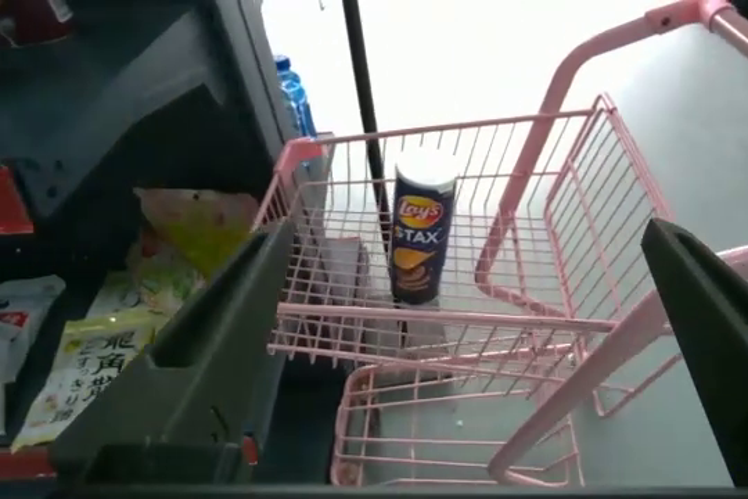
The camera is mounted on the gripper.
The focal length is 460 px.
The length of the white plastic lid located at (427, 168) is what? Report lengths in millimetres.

65 millimetres

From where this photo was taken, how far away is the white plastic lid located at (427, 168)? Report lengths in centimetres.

47.0 centimetres

